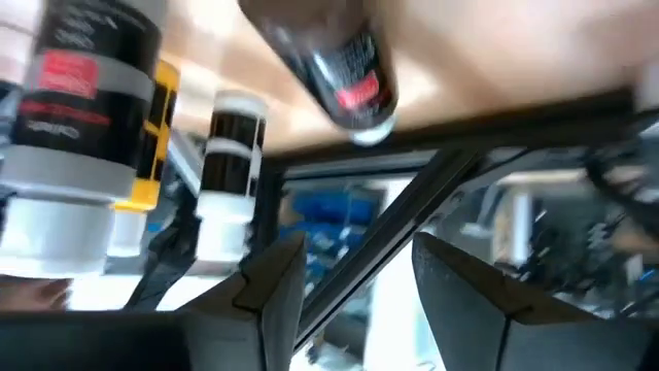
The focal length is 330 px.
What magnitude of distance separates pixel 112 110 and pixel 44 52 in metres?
0.023

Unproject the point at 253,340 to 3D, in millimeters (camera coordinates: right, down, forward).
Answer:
(-14, 27, 59)

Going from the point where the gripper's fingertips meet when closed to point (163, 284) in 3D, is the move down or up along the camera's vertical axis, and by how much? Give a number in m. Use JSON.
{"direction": "down", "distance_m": 0.118}

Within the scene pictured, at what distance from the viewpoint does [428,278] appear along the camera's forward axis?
9.1 cm

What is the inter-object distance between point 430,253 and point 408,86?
0.105 meters

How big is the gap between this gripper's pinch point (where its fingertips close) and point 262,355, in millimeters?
53

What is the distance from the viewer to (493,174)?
18.8 centimetres

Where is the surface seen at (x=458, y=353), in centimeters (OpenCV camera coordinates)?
(2.9, 3.8, 7.7)

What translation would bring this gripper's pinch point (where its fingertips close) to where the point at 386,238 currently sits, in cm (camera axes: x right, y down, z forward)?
(2.6, 1.5, 11.6)

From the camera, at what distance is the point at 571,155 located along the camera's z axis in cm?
16.4

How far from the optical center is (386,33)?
12.9 centimetres

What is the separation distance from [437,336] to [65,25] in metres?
0.140

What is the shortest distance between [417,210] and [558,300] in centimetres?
14.7

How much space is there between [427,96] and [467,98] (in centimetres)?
2.0

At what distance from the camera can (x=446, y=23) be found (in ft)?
0.389

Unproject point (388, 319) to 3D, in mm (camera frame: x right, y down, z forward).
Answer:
(595, 1376, 3507)

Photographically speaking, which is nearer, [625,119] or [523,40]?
[523,40]

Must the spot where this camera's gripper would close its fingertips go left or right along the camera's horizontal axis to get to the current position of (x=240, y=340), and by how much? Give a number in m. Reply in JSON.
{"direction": "left", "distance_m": 0.025}

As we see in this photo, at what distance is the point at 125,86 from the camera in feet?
0.352

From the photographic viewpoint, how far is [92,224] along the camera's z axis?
104mm

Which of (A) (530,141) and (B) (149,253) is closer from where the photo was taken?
(A) (530,141)

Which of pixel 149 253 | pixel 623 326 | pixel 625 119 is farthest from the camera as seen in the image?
pixel 149 253

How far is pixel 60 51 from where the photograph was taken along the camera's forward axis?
98 millimetres

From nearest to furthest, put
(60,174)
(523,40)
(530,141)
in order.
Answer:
(60,174) < (523,40) < (530,141)

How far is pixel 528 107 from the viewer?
6.91 inches
